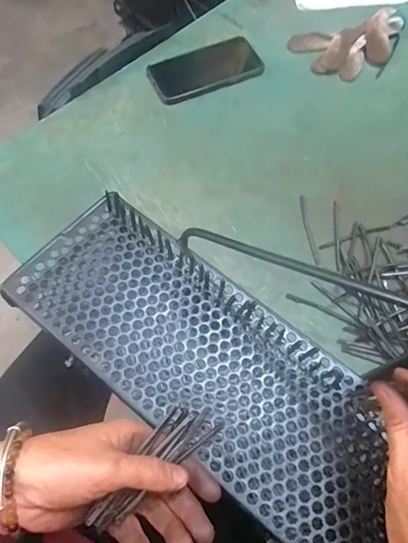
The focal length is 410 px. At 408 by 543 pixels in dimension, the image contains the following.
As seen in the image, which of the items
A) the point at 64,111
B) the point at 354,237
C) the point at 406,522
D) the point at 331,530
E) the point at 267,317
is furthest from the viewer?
the point at 64,111

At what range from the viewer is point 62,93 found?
0.579 meters

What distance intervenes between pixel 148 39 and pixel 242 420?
0.550 m

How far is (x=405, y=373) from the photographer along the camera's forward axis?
26.7 centimetres

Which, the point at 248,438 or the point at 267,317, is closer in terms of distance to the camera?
the point at 248,438

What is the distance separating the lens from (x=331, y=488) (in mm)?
313

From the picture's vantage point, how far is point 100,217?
40.5cm

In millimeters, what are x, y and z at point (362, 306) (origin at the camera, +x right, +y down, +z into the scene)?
(178, 40, 460)

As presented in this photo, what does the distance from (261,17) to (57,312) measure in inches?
23.91

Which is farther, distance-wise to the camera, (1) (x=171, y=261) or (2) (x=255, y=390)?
(1) (x=171, y=261)

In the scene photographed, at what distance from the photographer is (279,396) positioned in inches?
13.38

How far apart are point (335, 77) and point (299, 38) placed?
9.2 centimetres

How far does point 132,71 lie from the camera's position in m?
0.605

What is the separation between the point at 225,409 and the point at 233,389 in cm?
1.8

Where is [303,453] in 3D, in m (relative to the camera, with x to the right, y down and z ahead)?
(0.079, 0.143, 0.323)

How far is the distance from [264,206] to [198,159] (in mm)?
110

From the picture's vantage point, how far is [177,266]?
38.6cm

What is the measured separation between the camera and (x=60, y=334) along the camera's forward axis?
351 millimetres

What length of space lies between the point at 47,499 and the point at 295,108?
54.9 centimetres

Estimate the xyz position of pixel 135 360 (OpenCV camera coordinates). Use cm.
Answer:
(-5.8, 7.5, 34.5)

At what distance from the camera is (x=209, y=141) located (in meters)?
0.552

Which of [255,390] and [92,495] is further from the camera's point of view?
[255,390]

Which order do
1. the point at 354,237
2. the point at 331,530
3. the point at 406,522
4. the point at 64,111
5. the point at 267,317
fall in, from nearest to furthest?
the point at 406,522, the point at 331,530, the point at 267,317, the point at 354,237, the point at 64,111
